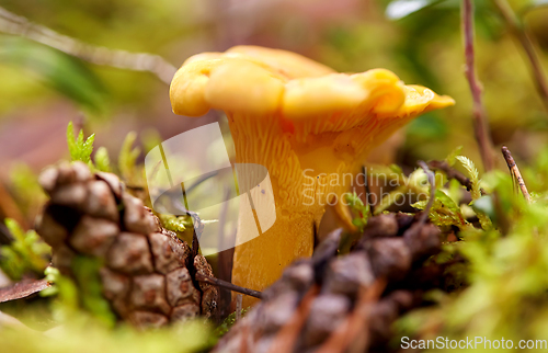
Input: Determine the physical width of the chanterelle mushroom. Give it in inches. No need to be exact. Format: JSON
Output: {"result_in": 2}
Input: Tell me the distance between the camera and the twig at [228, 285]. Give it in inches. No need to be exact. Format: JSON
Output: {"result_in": 4}
